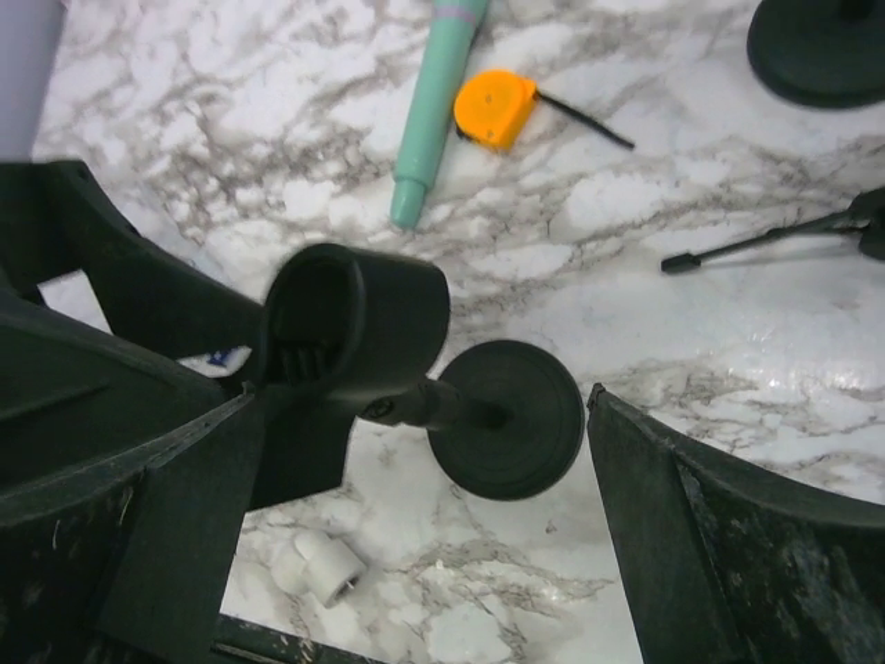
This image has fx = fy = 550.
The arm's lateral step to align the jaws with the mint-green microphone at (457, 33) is 1.7 centimetres right.
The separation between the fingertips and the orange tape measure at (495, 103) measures 32.7 centimetres.
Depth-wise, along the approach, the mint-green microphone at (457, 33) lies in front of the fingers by 36.7 centimetres.
